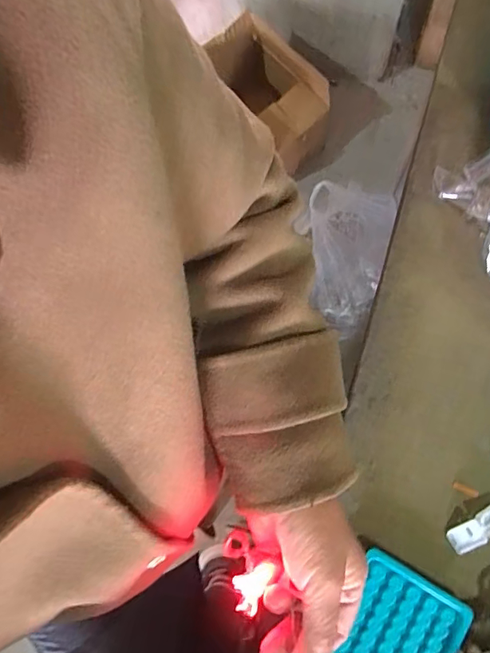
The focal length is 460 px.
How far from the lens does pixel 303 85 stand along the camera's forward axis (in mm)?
1088

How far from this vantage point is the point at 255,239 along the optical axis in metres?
0.292

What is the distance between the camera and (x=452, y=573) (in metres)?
0.346

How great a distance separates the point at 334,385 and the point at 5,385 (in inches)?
7.32

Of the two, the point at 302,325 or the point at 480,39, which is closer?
the point at 302,325

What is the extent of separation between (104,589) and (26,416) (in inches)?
4.65

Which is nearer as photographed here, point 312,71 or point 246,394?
point 246,394

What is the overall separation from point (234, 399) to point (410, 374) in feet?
0.622

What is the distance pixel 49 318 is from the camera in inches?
7.57

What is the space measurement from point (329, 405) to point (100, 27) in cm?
21.9

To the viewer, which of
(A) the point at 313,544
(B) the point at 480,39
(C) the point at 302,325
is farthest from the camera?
(B) the point at 480,39

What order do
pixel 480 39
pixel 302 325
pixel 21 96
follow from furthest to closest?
pixel 480 39 > pixel 302 325 > pixel 21 96

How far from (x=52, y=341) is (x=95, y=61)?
107 mm

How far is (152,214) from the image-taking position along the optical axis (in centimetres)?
17.4

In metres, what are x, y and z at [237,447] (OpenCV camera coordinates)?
(-0.004, 0.078, 0.290)

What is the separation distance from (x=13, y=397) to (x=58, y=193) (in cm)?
8.5

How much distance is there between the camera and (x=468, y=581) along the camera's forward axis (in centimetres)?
34.5

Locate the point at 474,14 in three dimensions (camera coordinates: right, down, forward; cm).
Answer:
(24.1, -32.4, 46.6)

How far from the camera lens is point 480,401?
0.384 metres

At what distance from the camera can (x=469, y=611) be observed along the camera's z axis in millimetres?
330

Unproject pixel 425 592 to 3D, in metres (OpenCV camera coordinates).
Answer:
(0.144, 0.212, 0.339)

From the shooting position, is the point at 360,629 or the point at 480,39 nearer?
the point at 360,629

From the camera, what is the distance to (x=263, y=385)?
281mm
